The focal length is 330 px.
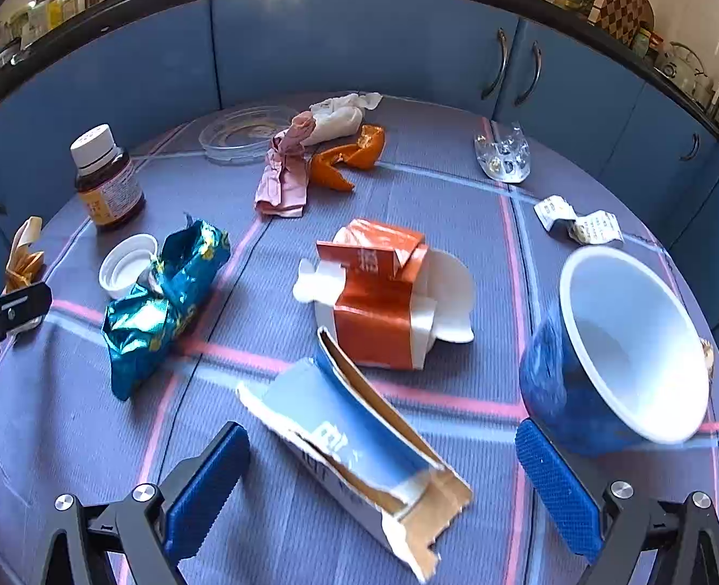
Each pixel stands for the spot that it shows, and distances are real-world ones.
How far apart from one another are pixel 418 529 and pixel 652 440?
8.7cm

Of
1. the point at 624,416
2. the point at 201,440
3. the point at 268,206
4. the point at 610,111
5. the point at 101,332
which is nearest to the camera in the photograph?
the point at 624,416

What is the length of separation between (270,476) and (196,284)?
0.086m

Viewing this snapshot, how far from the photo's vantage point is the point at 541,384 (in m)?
0.109

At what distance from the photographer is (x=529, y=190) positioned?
0.752ft

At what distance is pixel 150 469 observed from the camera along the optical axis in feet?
0.327

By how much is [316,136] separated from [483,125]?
184 mm

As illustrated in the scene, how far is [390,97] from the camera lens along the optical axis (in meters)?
0.329

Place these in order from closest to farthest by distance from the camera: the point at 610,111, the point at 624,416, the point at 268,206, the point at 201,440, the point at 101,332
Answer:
the point at 624,416
the point at 201,440
the point at 101,332
the point at 268,206
the point at 610,111

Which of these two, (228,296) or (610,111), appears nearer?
(228,296)

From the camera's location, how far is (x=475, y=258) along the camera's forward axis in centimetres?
17.6

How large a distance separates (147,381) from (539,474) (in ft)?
0.527

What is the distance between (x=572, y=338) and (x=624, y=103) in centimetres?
69.4

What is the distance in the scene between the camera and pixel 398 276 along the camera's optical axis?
129mm

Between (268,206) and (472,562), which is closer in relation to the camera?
(472,562)

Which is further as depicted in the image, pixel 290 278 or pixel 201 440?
pixel 290 278

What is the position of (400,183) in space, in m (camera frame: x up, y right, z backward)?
(0.075, 0.027, -0.217)

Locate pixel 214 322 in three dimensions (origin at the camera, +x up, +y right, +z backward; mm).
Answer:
(-13, -68, -144)

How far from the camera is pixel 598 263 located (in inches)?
4.47

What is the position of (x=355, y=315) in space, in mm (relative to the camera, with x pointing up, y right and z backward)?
(-9, -1, -126)

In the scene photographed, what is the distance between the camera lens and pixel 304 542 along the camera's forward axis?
90 millimetres

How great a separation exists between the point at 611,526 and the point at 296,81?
423mm

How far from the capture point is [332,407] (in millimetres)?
116
